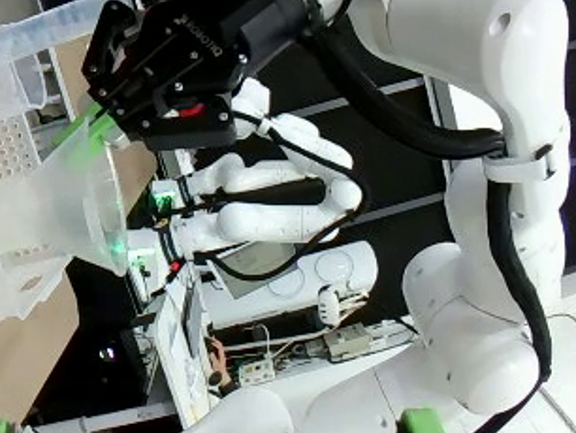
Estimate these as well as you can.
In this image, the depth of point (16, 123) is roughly 70.1 cm.
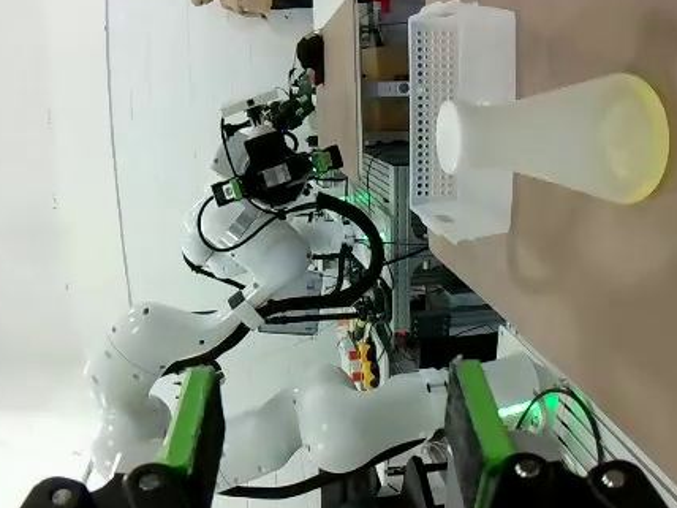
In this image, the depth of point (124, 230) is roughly 373.5 cm.
